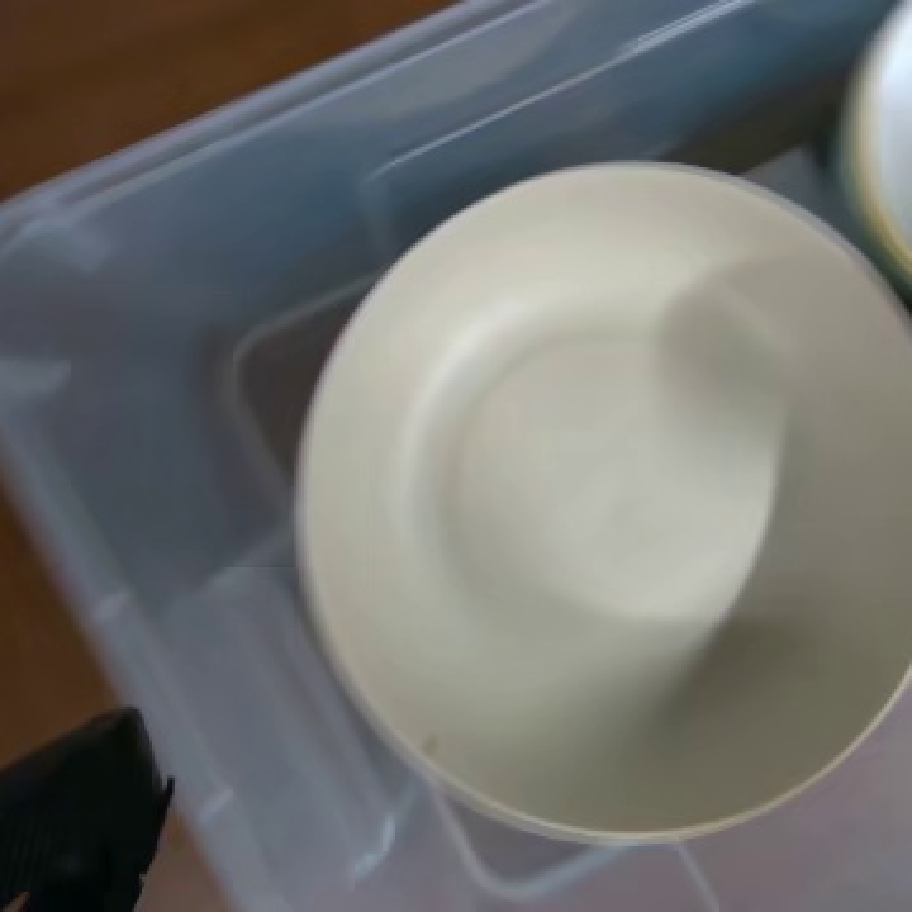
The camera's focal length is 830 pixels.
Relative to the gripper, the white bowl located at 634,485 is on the right.
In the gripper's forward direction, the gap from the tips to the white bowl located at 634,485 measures 0.191 meters.
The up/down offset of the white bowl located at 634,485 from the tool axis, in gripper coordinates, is 0.067 meters down.
